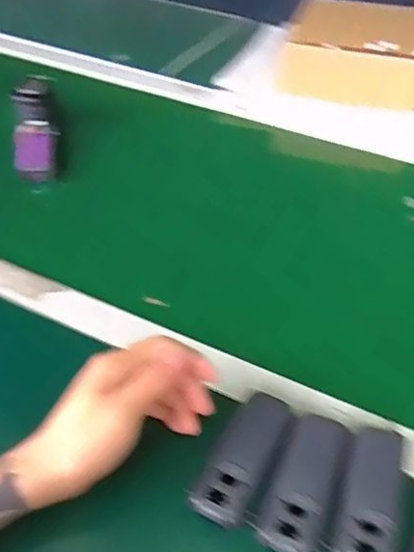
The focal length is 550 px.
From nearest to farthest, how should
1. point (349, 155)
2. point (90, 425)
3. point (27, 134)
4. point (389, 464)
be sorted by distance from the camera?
1. point (90, 425)
2. point (389, 464)
3. point (27, 134)
4. point (349, 155)

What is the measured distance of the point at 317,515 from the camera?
35.7 cm

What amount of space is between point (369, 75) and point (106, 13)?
0.68 metres

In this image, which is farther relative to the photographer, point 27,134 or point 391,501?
point 27,134

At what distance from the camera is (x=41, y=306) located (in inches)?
20.42

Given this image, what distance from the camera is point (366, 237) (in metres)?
0.93

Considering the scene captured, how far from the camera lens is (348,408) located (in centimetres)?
42.7

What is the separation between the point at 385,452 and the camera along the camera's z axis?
39.1 cm

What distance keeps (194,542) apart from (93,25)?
106.2 cm

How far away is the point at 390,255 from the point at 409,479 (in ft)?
1.98

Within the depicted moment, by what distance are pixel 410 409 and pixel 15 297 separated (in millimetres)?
726

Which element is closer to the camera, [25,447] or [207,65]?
[25,447]

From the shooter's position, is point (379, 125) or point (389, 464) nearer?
point (389, 464)

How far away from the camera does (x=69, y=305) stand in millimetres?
533

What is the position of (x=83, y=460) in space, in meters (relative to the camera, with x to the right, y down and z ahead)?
(-0.081, 0.122, 0.349)

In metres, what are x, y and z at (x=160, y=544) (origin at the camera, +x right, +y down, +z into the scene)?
(-0.072, 0.416, 0.808)

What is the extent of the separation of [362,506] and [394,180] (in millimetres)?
644

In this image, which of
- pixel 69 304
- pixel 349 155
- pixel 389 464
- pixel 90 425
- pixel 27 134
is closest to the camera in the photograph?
pixel 90 425

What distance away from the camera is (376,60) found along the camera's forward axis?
763mm

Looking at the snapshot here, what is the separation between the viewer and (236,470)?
0.38 meters

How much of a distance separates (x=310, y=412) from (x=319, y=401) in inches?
0.45

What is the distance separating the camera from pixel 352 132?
77.6cm

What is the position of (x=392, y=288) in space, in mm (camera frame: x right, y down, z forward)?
(317, 22, 945)
